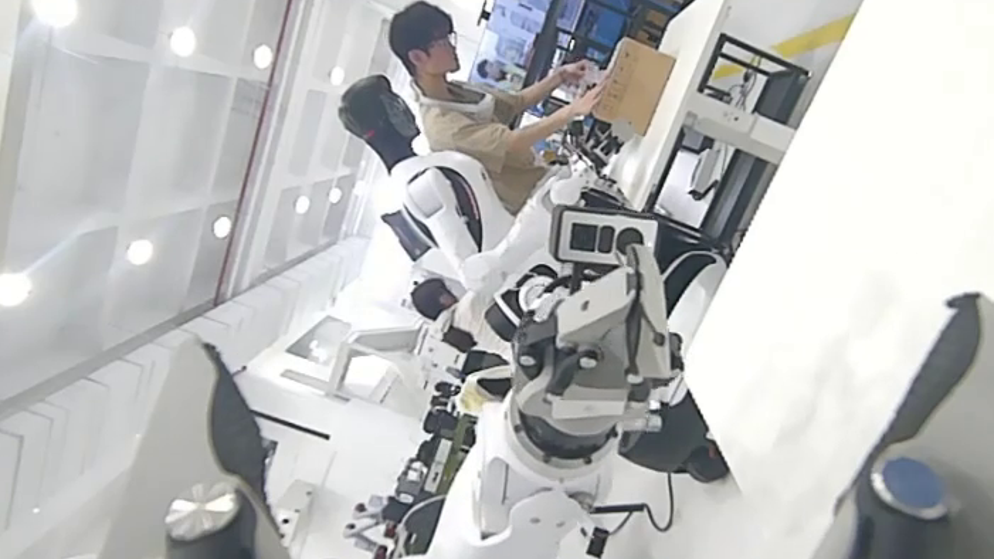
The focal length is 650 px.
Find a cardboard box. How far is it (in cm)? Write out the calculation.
Pixel: (634, 80)
Endpoints: (617, 122), (647, 47)
Apparent span = sqrt((647 - 617)**2 + (122 - 47)**2) = 81 px
True span ~ 21.2 cm
Distance from the camera = focal length * true span / apparent span = 650 * 21.2 / 81 = 170.1 cm
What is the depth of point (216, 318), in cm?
491.5
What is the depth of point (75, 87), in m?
3.311
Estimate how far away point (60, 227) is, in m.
3.540
